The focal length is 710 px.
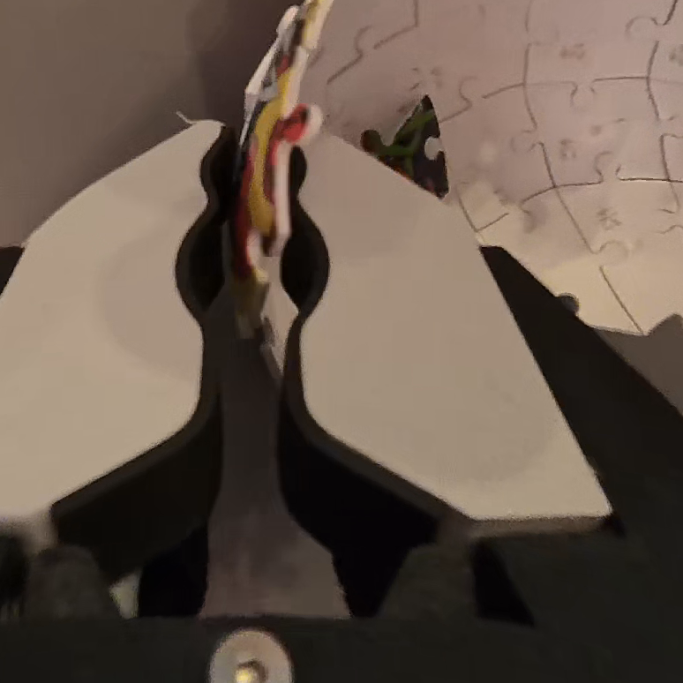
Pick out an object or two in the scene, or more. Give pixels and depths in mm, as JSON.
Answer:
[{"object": "puzzle shell", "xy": [646, 70], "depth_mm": 160}]

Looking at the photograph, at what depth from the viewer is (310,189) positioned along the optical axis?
0.103 m

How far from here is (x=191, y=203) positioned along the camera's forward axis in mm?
98

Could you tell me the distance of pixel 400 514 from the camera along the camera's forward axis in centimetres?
7.1

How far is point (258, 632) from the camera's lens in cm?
5.7
